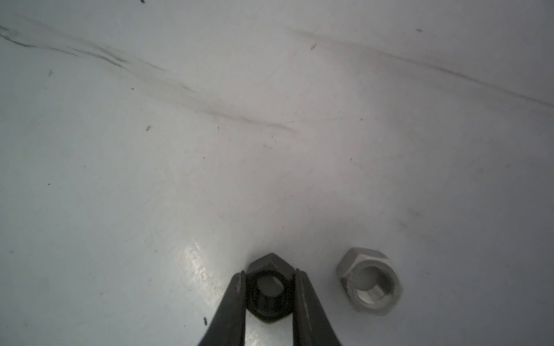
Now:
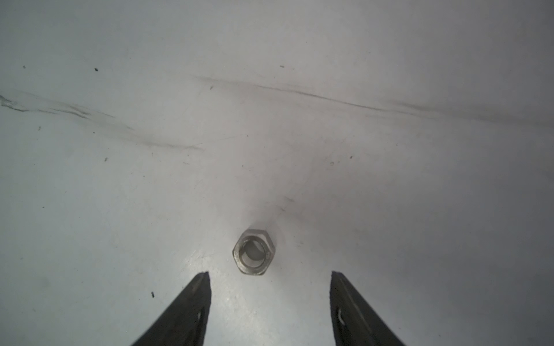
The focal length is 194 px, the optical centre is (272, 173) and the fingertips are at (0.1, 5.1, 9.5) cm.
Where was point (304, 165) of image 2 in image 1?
[440, 168]
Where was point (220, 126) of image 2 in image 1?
[322, 101]
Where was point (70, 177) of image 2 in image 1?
[94, 146]
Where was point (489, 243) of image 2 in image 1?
out of view
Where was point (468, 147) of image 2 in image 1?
out of view
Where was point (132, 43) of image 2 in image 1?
out of view
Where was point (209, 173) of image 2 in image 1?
[301, 164]
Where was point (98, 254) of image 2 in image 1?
[127, 257]
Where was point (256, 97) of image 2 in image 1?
[378, 68]
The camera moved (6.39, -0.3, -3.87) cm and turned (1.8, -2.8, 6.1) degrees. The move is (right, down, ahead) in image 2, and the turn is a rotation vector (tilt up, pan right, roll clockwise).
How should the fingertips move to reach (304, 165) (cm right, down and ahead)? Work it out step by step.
Match in image 1: (440, 168)
Lens distortion: small
Corrected for the turn = (440, 168) rotated by (-1.8, 2.8, -6.1) degrees = (456, 155)
Parallax in x = 456 - 304 = 152 px
Pixels from centre = 456 - 272 = 184 px
Depth = (focal length * move right - pixels from centre * move ahead) / parallax = (194 * 6.39 - 184 * (-3.87)) / 152 = (1239.66 - (-712.08)) / 152 = 1951.74 / 152 = 12.8 cm
Right of the camera = (x - centre x) * depth / focal length = (304 - 272) * 12.8 / 194 = 2.1 cm
Down from the camera = (y - centre y) * depth / focal length = (165 - 173) * 12.8 / 194 = -0.5 cm
Offset = (right, down, depth) - fingertips = (2.1, -0.5, 12.8) - (0.1, 5.1, 9.5) = (2.0, -5.6, 3.3) cm
Would closing now pinch that exact spot? no
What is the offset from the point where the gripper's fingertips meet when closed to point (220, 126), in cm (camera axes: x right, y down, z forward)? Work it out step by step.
Match in image 1: (322, 101)
Lens distortion: small
Corrected for the turn = (322, 101) rotated by (-1.8, 2.8, -6.1) degrees = (324, 102)
Parallax in x = 324 - 220 = 104 px
Pixels from centre = 324 - 272 = 52 px
Depth = (focal length * move right - pixels from centre * move ahead) / parallax = (194 * 6.39 - 52 * (-3.87)) / 104 = (1239.66 - (-201.24)) / 104 = 1440.9 / 104 = 13.9 cm
Right of the camera ≈ -3.7 cm
Down from the camera ≈ -3.1 cm
Offset = (right, down, depth) - fingertips = (-3.7, -3.1, 13.9) - (0.1, 5.1, 9.5) = (-3.8, -8.2, 4.4) cm
Would closing now pinch that exact spot? no
